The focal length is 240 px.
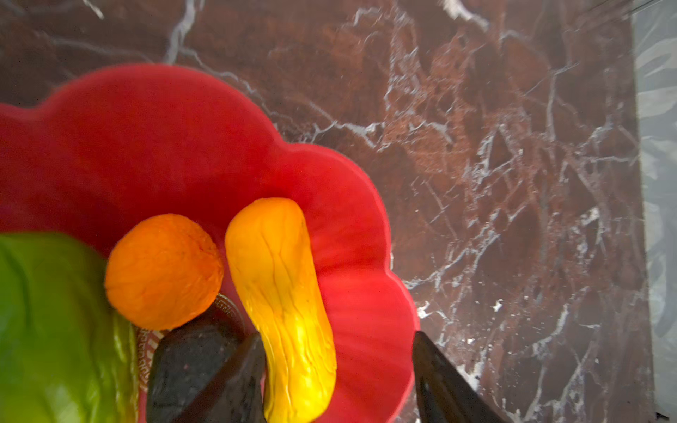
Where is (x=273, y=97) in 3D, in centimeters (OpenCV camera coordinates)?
(-4.4, -7.3, 16.4)

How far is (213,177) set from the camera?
0.416ft

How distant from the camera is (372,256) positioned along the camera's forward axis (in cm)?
14.2

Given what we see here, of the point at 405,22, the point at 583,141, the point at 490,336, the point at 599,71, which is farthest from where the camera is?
the point at 599,71

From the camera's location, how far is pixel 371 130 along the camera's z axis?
19.5cm

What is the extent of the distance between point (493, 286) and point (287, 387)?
0.760 feet

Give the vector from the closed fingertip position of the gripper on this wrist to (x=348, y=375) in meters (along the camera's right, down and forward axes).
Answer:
(0.008, 0.050, 0.061)

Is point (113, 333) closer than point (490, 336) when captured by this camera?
Yes

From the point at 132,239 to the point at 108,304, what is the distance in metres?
0.031

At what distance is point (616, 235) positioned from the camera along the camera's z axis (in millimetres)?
372

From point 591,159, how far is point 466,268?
285 millimetres

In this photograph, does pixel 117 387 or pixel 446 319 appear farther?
pixel 446 319

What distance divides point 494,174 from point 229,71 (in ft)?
0.869

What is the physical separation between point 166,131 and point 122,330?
0.087 metres

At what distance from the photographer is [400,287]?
0.143m

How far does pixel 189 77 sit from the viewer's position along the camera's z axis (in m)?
0.100

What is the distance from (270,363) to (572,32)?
0.509 meters

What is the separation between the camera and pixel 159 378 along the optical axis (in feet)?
0.333

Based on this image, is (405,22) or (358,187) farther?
(405,22)

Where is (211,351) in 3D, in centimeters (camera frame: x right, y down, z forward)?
(-5.8, 6.1, 11.0)

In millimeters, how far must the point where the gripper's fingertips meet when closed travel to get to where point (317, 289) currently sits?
46

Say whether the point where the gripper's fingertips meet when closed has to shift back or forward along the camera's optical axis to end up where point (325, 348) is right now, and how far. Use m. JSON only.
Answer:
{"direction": "forward", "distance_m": 0.042}

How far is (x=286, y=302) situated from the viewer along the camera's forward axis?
12.1 cm

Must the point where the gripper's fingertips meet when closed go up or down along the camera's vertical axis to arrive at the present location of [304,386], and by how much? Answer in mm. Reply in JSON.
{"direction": "down", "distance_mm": 36}

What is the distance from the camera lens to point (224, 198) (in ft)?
0.448

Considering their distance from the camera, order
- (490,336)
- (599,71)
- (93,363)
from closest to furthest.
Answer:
1. (93,363)
2. (490,336)
3. (599,71)

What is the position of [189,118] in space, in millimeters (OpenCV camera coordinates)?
(-66, -39, 106)
